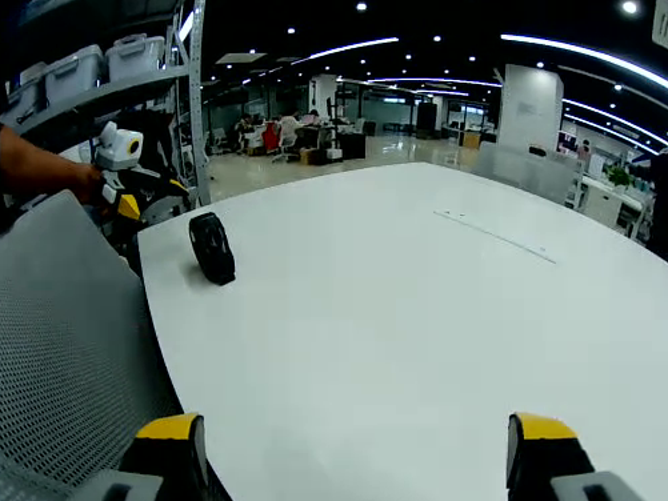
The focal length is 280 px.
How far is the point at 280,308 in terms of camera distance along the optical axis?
0.33 metres

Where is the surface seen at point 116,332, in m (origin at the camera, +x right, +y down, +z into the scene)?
(-0.253, 0.082, 0.243)

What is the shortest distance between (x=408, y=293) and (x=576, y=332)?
0.24 m

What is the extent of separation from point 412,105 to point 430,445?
680.6cm

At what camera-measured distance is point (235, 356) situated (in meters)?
0.26

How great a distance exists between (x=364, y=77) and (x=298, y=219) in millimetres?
6900

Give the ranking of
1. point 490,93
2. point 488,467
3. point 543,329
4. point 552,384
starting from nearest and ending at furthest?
point 488,467, point 552,384, point 543,329, point 490,93

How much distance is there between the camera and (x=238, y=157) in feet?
18.94

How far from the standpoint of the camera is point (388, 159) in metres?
4.72

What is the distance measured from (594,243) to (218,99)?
725.3 centimetres

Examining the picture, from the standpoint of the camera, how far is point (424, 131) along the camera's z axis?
5901 millimetres

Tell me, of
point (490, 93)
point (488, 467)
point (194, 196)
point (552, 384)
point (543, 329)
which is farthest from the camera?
point (490, 93)

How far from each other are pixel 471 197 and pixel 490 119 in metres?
6.20

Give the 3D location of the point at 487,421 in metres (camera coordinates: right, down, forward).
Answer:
(0.128, 0.141, 0.179)

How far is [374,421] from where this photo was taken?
0.19 metres

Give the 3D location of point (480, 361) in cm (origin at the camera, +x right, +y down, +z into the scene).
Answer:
(14.7, 10.9, 24.0)

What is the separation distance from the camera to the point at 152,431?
7.6 cm

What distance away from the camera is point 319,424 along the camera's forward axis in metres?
0.19

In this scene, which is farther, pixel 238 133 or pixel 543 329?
pixel 238 133

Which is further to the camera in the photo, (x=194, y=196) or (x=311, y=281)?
(x=194, y=196)

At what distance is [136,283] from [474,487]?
51.1 centimetres

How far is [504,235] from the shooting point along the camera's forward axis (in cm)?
52.0

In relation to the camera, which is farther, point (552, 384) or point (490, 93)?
point (490, 93)
